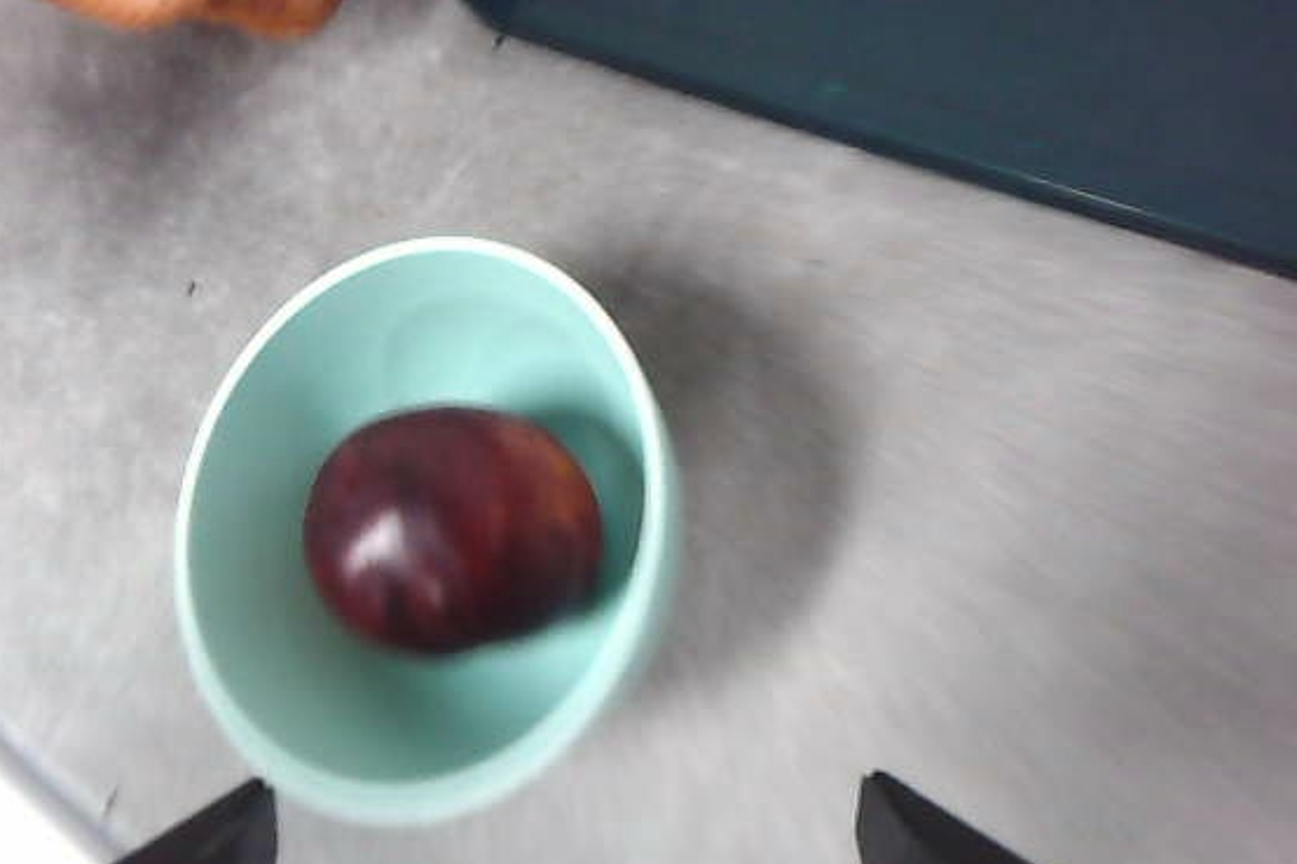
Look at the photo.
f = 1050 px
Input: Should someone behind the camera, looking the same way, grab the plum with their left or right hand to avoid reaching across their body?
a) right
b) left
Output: b) left
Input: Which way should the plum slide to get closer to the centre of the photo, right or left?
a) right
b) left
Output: a) right
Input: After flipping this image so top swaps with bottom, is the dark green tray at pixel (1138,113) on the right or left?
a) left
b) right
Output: b) right
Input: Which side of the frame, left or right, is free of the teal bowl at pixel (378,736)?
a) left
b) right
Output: b) right
